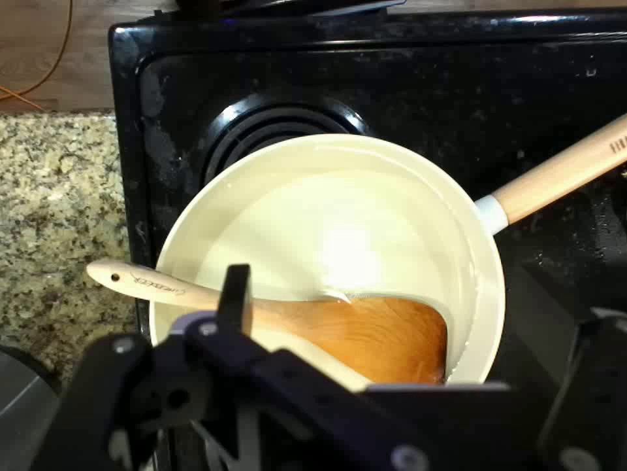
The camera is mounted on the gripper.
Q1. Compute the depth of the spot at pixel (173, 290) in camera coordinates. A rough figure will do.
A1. Roughly 35 centimetres.

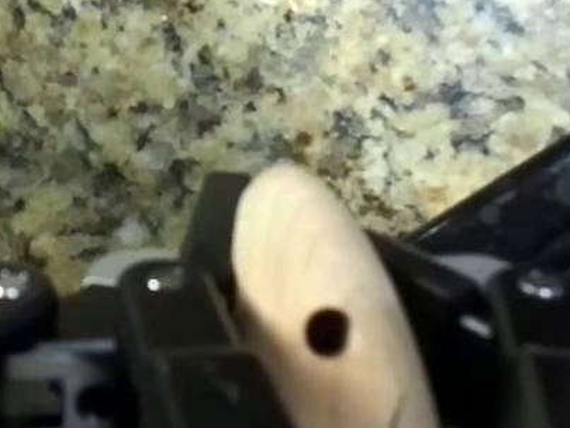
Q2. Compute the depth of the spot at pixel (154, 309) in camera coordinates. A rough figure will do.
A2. Roughly 12 centimetres.

